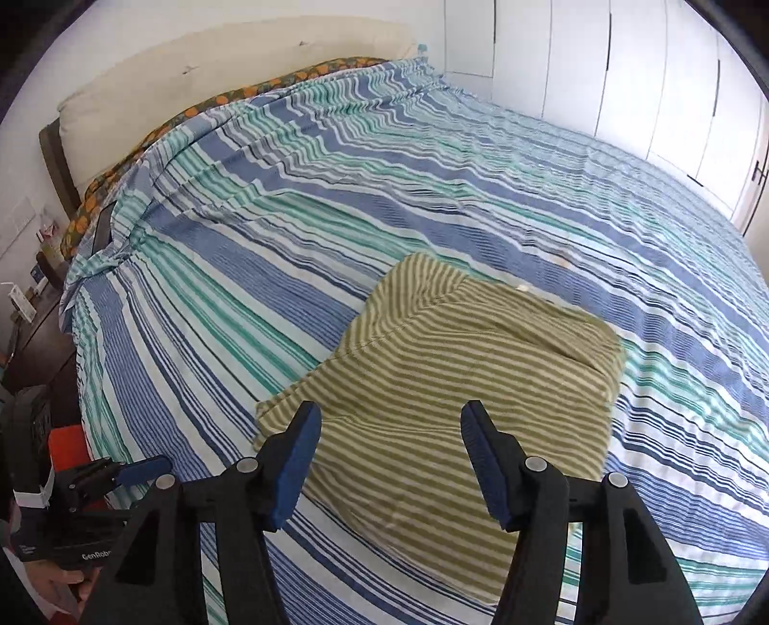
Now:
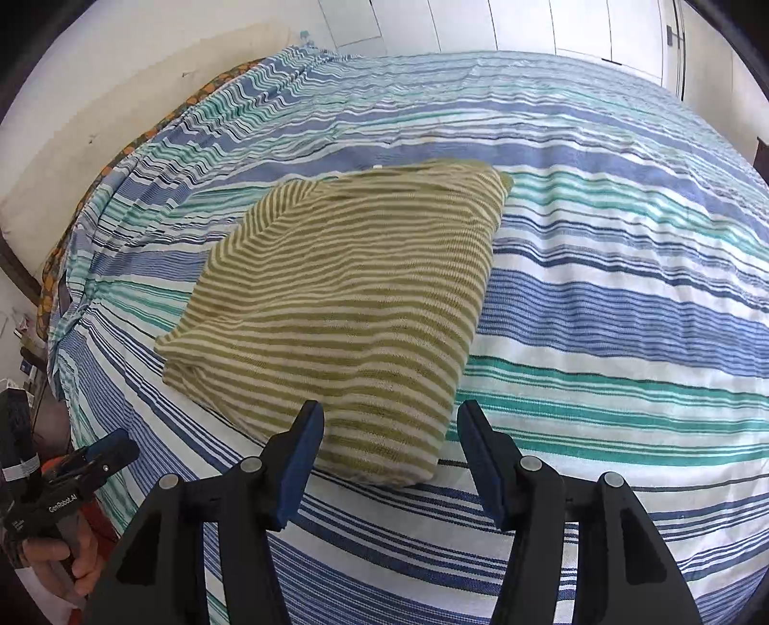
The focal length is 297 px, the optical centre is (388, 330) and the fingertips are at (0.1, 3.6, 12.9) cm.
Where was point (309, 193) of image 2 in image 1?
[452, 284]
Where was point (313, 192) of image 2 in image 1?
[458, 288]
